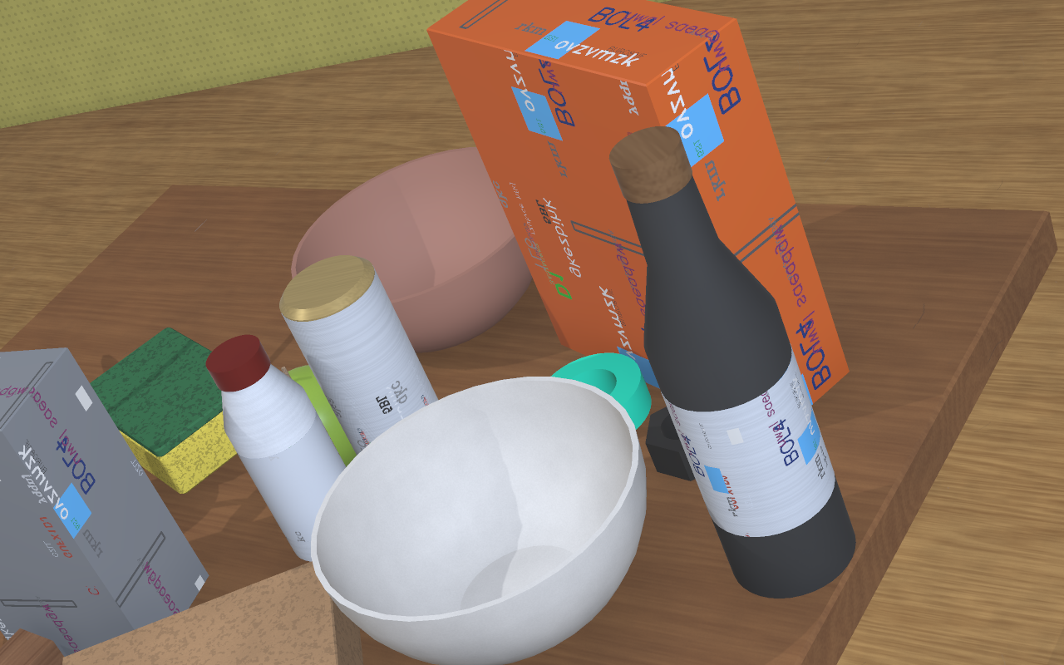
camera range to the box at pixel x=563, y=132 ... 35.3 inches
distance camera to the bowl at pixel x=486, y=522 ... 36.8 inches
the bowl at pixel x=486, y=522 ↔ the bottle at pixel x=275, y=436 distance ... 4.6 inches
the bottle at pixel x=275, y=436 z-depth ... 36.6 inches
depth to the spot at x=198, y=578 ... 39.1 inches
